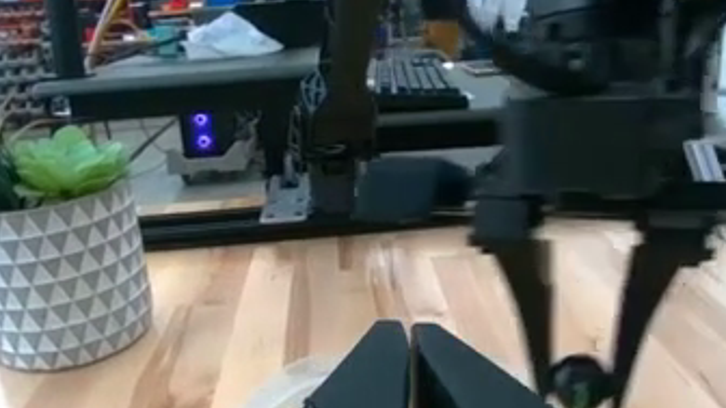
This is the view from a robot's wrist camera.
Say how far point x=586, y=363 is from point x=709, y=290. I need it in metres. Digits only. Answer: 0.350
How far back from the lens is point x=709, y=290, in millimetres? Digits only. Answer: 581
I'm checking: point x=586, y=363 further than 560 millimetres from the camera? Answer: no
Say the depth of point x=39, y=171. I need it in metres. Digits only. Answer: 0.532
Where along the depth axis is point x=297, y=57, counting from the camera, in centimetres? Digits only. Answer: 116.7
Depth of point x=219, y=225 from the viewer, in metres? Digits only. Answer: 0.806
